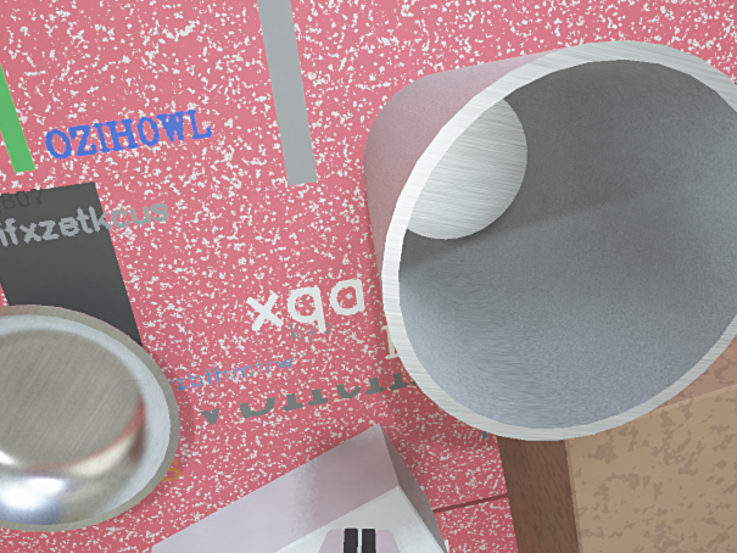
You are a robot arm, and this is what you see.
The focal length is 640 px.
**What's the range from the camera to the cup at 564,233?**
roughly 18.3 cm

**Could you check which is nearer to the camera, pixel 596,295 or pixel 350,357?**
pixel 596,295

**The bowl at 67,419 — depth?**
roughly 21.1 cm

**Tell me the distance from the viewpoint to the box at 310,509.**
roughly 21.6 cm

**Note to self: check how much farther pixel 183,48 is from the camera than pixel 645,269.**
roughly 2.5 cm

